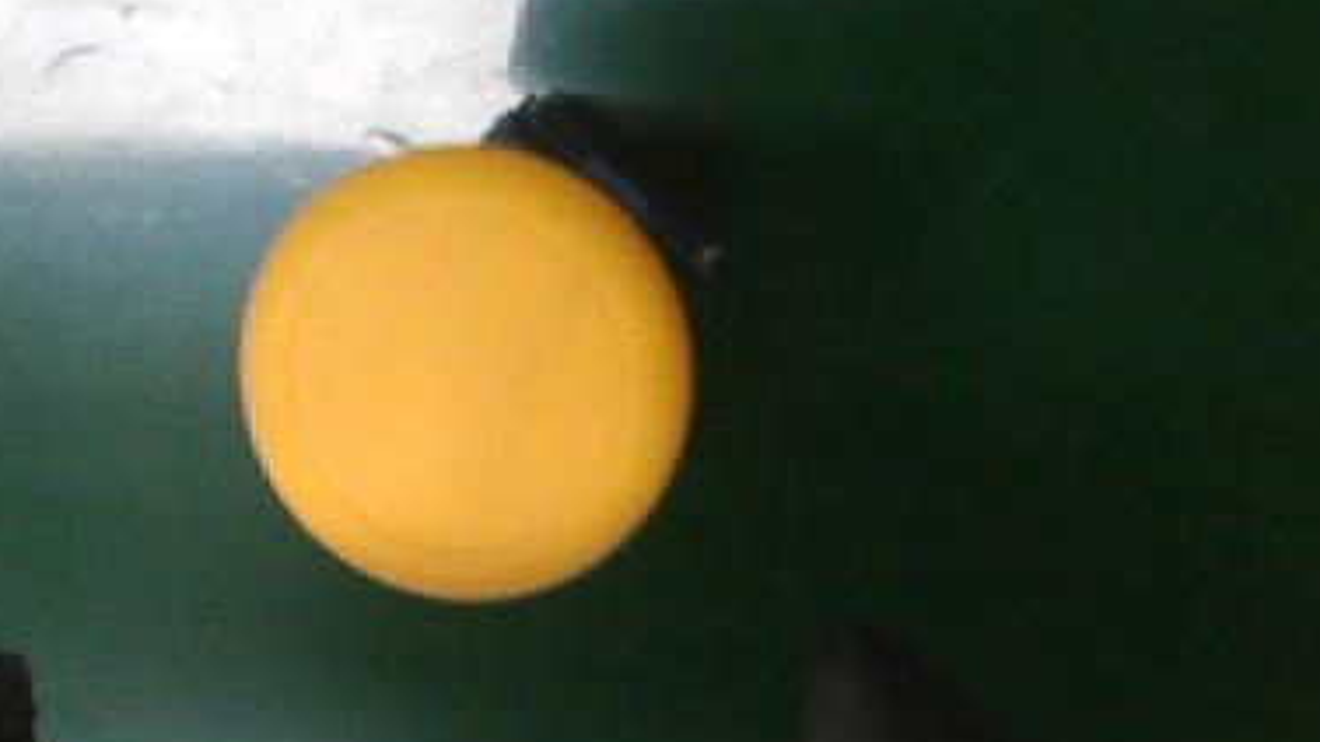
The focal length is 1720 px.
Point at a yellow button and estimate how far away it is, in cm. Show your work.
Position in the image: (467, 330)
Endpoints: (467, 148), (467, 600)
Span in the image = 600 - 148 = 452 px
True span ≈ 3.8 cm
Distance = focal length × true span / span in the image = 1720 × 3.8 / 452 = 14.5 cm
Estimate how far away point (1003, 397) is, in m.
0.209
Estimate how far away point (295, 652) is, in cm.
22.6
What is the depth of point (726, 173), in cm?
21.0
